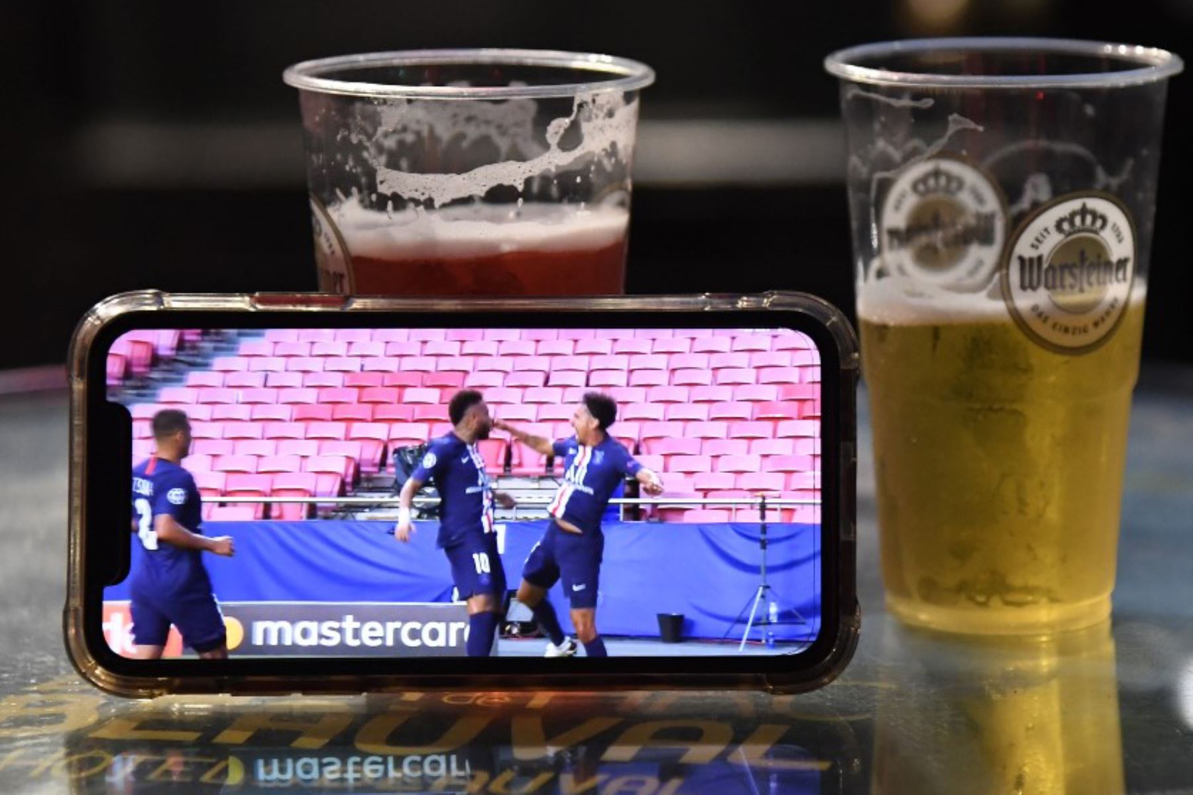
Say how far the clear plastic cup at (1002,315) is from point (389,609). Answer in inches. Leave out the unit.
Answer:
6.1
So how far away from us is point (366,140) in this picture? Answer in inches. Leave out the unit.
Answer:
22.8
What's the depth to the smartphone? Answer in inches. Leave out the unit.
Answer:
20.7
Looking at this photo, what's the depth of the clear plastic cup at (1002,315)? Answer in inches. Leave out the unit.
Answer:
22.8
